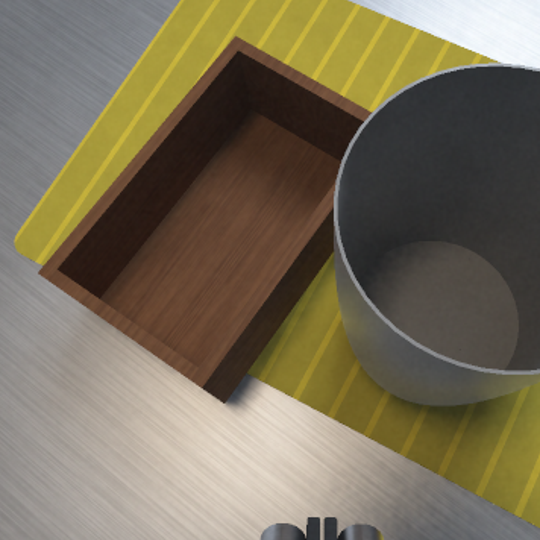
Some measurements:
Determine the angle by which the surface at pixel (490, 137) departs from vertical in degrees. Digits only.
1
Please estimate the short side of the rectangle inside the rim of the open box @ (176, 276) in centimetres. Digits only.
7.2
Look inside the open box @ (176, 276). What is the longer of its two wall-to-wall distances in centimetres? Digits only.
12.4
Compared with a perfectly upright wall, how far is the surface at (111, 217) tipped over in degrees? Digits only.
1
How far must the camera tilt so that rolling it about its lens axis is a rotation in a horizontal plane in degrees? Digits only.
21
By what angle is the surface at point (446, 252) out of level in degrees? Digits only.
0
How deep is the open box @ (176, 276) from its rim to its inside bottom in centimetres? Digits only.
4.2
